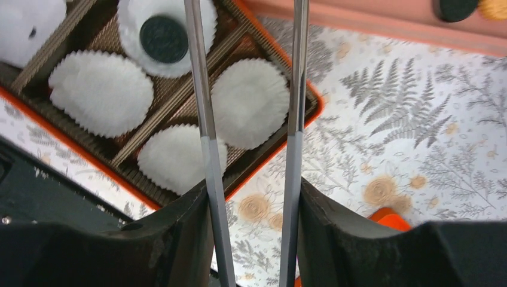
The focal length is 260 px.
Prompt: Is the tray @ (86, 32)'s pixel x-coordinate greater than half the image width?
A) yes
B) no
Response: B

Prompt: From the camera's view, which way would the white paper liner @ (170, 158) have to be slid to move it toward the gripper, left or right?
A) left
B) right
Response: B

